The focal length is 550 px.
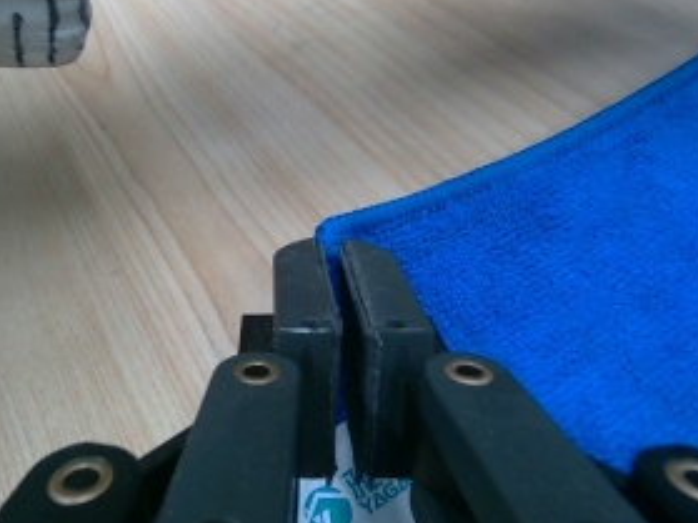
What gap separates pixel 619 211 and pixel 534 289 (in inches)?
1.84

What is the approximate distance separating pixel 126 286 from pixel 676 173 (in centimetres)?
17.3

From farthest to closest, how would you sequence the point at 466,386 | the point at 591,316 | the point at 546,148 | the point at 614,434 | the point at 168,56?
the point at 168,56
the point at 546,148
the point at 591,316
the point at 614,434
the point at 466,386

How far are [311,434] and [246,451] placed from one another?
23 mm

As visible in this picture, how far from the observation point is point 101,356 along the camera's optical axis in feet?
0.44

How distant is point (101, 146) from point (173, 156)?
2.8 centimetres

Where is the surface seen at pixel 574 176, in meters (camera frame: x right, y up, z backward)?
(0.070, 0.027, -0.181)

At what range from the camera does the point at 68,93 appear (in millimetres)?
196

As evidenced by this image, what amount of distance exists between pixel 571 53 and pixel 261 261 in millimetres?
141

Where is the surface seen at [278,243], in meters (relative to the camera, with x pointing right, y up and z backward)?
(-0.021, 0.005, -0.157)

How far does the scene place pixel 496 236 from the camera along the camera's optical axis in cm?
16.6

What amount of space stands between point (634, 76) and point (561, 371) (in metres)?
0.12

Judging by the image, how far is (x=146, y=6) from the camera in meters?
0.23

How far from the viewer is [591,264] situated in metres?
0.16

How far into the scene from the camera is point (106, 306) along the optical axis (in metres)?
0.14

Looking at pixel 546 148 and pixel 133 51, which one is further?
pixel 133 51

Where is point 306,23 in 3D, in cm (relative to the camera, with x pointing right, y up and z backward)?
(-1.8, 9.7, -22.0)

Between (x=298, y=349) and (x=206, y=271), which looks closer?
(x=298, y=349)

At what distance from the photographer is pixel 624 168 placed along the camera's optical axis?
0.18 m

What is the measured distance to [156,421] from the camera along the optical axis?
0.13 meters

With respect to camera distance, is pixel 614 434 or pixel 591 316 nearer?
pixel 614 434

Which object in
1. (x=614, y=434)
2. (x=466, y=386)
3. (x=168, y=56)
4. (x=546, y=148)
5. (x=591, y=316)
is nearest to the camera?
(x=466, y=386)

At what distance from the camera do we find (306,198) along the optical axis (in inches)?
6.57
